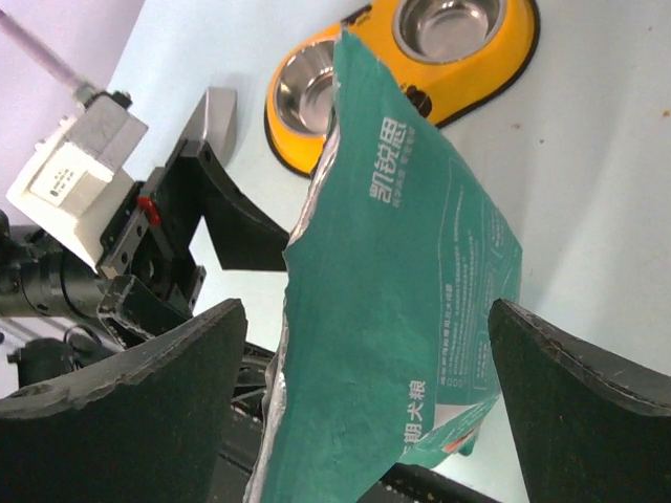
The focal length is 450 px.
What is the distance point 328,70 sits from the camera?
1.993ft

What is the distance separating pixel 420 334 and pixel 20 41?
773 mm

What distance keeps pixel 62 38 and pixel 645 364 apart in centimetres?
94.4

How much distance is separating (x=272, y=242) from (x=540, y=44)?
16.79 inches

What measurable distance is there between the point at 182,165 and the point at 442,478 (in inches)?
15.79

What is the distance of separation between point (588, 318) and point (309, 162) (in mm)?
373

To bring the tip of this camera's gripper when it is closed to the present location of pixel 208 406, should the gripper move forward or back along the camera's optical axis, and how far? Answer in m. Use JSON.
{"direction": "back", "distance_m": 0.034}

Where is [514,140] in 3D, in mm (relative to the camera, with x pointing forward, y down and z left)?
(509, -129, -208)

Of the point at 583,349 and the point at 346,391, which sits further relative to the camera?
the point at 346,391

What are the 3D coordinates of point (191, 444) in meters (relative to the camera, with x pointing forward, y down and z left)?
(0.105, 0.044, 0.033)

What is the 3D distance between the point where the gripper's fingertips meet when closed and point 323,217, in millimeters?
44

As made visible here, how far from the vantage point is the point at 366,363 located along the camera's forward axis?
193mm

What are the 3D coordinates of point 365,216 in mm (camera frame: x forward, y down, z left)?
(193, -15, -13)

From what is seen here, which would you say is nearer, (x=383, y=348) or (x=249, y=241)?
(x=383, y=348)

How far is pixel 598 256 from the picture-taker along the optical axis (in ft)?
1.476

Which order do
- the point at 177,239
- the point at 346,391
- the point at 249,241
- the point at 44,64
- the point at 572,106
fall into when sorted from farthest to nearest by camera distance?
the point at 44,64 > the point at 572,106 > the point at 249,241 > the point at 177,239 > the point at 346,391

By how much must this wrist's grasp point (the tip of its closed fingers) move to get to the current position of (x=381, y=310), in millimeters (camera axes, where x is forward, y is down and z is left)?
(50, 8, -10)

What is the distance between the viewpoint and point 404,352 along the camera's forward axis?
0.208 metres

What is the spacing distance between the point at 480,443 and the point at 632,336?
187 mm

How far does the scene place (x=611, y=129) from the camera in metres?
0.470

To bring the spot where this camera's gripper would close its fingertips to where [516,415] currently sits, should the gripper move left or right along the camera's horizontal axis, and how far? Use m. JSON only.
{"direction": "right", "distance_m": 0.038}

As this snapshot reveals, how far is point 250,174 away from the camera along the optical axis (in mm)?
642

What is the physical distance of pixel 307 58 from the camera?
23.58 inches

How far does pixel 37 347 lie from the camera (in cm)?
53.5

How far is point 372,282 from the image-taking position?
197 millimetres

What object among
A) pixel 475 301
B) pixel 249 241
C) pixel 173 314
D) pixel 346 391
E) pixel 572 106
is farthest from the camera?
pixel 572 106

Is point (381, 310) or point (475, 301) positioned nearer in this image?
point (381, 310)
